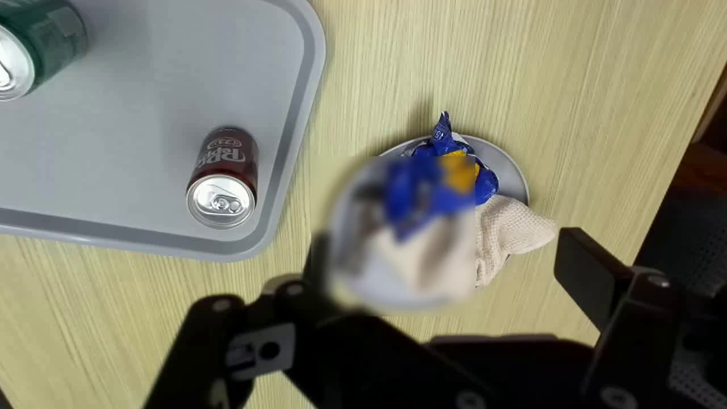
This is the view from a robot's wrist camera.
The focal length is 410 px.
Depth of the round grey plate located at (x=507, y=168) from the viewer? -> 19.8 inches.
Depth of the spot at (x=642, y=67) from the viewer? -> 19.0 inches.
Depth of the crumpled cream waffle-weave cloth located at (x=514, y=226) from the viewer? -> 19.8 inches.
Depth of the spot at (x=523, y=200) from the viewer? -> 20.8 inches.
